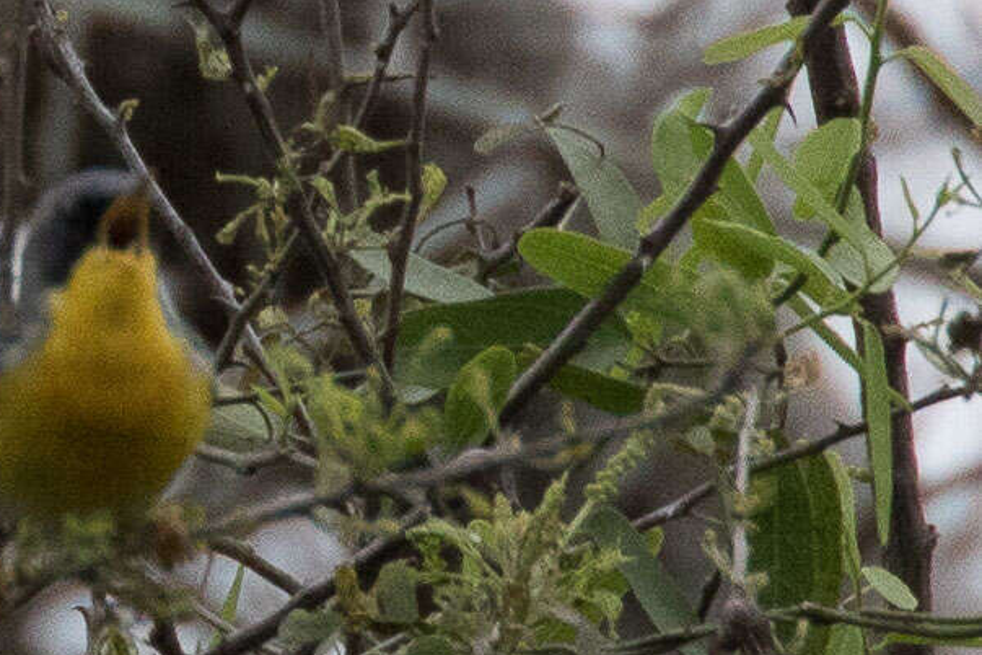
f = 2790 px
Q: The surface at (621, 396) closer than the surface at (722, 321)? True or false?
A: False
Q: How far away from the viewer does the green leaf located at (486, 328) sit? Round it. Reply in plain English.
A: It's roughly 42 cm from the lens.
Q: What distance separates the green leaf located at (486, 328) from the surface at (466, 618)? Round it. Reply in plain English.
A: I get 6 cm.
